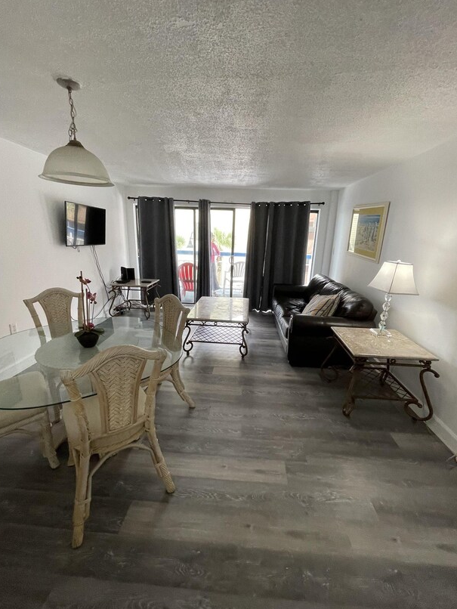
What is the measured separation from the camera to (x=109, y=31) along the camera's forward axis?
1126 mm

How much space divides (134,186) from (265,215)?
2684 millimetres

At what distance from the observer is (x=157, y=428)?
2.13 meters

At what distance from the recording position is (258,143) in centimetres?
242

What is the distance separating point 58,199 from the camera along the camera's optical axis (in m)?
3.46

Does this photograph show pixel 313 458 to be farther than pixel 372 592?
Yes

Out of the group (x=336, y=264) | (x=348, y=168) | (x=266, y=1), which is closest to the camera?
(x=266, y=1)

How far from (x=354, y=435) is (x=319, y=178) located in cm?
350

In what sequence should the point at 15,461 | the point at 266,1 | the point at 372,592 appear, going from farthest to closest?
the point at 15,461 → the point at 372,592 → the point at 266,1

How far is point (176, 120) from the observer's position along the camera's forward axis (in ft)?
6.58

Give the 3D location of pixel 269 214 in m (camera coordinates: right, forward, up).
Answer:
(0.80, 5.04, 1.75)

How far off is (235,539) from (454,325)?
7.18 ft

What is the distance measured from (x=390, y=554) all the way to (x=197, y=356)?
250 centimetres

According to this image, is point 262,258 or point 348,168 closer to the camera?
point 348,168

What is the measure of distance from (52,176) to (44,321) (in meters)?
2.46

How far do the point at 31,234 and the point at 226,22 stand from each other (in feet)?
10.0

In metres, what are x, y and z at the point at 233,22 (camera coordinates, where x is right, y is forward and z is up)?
(0.02, 1.04, 1.12)

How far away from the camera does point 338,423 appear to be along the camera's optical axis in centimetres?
221

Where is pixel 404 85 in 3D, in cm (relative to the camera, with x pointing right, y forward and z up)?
(97, 142, 121)

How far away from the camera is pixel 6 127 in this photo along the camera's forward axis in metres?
2.34

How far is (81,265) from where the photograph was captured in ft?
13.2

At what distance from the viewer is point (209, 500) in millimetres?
1558

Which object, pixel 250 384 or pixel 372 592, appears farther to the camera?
pixel 250 384
